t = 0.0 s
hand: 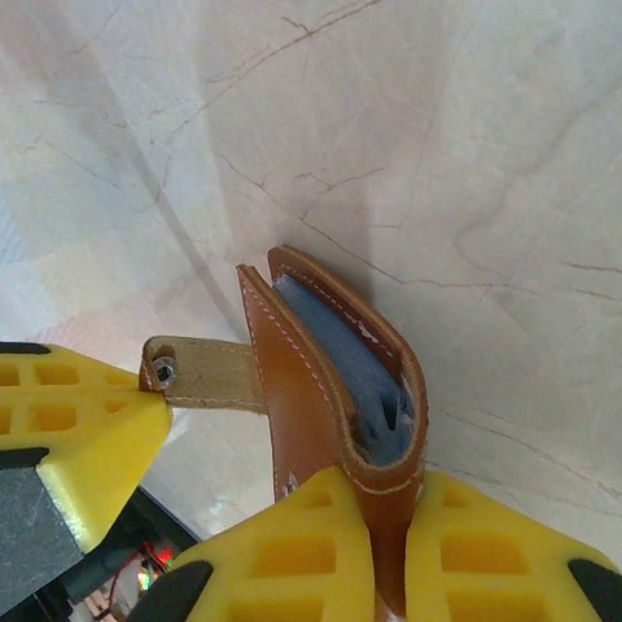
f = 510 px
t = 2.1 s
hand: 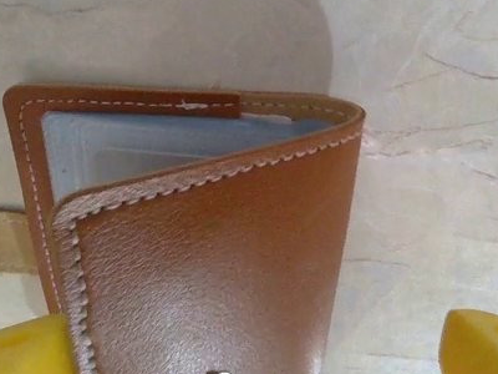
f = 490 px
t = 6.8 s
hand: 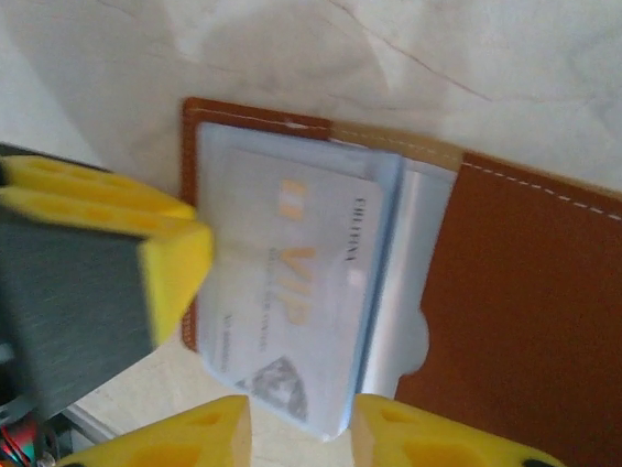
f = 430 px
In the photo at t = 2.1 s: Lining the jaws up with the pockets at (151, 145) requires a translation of 2.7 centimeters to the left and 2.2 centimeters up.
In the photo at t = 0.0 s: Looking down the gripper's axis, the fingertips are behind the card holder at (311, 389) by 1.5 centimeters.
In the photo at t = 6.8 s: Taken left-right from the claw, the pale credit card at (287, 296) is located 0.3 centimeters to the left.
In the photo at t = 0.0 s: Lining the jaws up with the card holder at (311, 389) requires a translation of 1.5 centimeters to the left and 1.5 centimeters up.
